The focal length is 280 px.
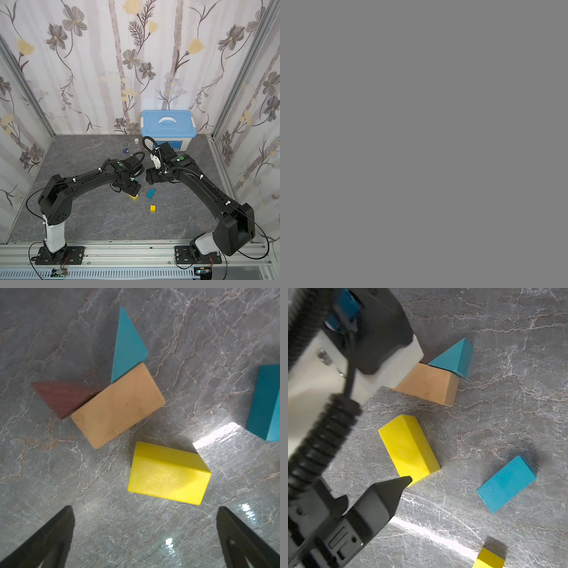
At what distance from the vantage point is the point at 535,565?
0.818 ft

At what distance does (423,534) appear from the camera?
295 mm

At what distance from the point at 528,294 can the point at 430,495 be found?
20.7 cm

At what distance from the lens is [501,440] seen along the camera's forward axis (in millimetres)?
264

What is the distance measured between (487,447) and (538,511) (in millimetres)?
75

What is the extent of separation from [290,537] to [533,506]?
0.641ft

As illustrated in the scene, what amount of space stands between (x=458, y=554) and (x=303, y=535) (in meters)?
0.169

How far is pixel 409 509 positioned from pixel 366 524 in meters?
0.132

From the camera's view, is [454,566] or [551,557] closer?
[551,557]

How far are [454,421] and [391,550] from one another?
15.0 cm

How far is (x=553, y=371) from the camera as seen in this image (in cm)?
24.5

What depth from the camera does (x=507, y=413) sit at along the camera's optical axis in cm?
26.2

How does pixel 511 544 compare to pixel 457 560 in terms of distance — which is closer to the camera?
pixel 511 544

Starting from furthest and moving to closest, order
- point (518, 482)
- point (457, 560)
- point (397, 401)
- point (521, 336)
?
point (397, 401), point (457, 560), point (521, 336), point (518, 482)

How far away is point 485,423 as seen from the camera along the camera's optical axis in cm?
27.0

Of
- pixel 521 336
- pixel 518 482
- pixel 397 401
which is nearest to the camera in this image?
pixel 518 482

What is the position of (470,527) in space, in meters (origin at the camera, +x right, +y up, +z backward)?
(0.045, -0.094, -0.275)

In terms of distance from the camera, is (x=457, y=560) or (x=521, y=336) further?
(x=457, y=560)

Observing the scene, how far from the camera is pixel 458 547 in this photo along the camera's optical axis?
280 millimetres

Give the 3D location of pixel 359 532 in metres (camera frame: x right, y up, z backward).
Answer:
(-0.038, -0.058, -0.170)

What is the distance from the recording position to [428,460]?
0.895 feet

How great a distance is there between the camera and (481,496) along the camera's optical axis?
0.806 ft

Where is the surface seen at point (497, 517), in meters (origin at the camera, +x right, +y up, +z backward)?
(0.070, -0.083, -0.264)
